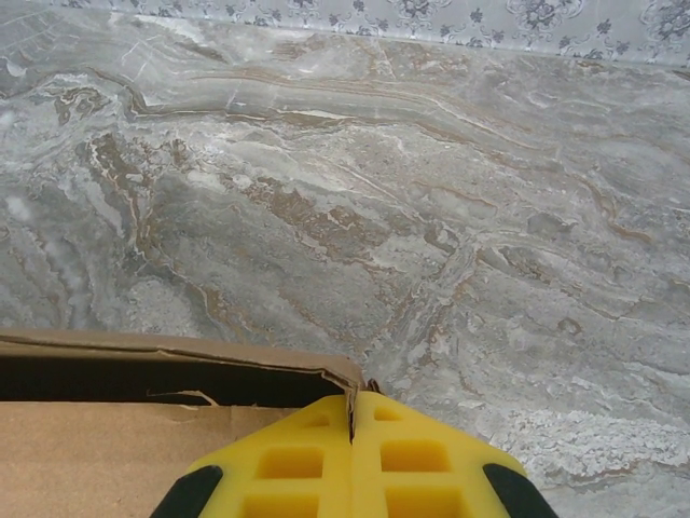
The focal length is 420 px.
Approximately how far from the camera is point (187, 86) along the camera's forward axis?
40.1 centimetres

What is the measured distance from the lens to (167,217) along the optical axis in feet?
1.098

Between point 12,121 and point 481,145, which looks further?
point 12,121

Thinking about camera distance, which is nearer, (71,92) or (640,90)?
(640,90)

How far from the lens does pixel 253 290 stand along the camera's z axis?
0.993 feet

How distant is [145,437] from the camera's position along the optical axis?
0.128 metres

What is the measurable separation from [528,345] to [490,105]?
0.708ft

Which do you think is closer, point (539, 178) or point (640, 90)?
point (539, 178)

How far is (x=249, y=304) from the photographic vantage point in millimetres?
298

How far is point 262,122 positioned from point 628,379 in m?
0.340

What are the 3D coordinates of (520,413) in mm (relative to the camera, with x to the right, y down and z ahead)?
(107, 95, 257)

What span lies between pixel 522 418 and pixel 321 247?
17.5 centimetres

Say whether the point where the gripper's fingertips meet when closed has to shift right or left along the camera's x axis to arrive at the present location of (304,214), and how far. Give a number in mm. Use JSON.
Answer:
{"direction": "left", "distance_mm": 34}

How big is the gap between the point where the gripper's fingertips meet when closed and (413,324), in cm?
19.8

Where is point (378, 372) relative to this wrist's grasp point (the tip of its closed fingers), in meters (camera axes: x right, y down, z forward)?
(0.020, 0.038, 0.179)

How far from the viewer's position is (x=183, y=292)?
0.305 metres

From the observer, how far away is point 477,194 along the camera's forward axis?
32.9cm

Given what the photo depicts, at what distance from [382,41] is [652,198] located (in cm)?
27.8

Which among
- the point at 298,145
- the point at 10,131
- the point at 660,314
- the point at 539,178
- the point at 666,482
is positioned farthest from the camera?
the point at 10,131

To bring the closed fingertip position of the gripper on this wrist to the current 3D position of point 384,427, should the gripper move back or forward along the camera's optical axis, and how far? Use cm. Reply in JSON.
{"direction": "back", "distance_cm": 1.8}

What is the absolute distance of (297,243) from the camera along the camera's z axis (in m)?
0.318

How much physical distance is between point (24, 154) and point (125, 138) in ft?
0.299

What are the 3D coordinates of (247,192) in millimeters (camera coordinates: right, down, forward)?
(-80, -54, 342)

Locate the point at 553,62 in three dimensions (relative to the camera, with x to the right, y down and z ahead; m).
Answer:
(0.194, -0.185, 0.390)

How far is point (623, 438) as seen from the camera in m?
0.248

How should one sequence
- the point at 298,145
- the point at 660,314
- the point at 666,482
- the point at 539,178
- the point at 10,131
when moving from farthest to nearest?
the point at 10,131, the point at 298,145, the point at 539,178, the point at 660,314, the point at 666,482

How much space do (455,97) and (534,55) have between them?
95mm
